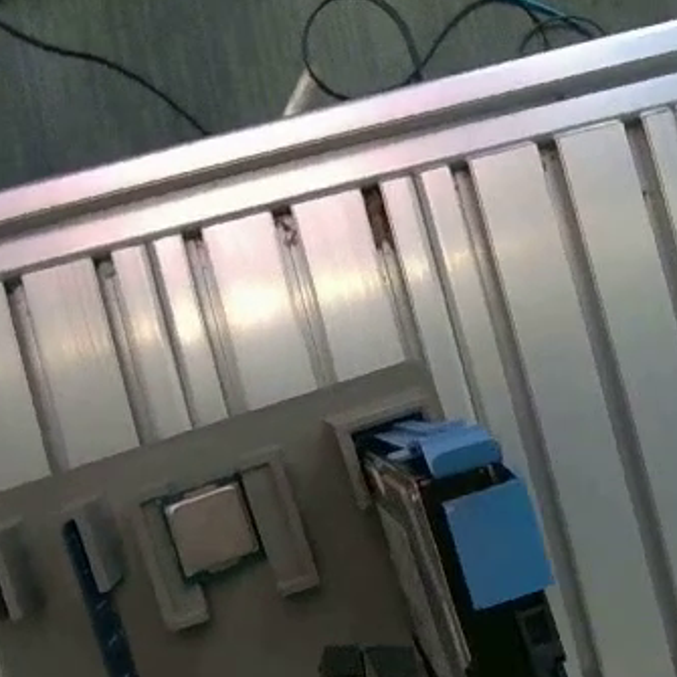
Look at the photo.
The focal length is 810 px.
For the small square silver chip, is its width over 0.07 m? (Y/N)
N
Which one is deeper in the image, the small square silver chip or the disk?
small square silver chip
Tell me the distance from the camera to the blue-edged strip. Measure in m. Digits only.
0.317
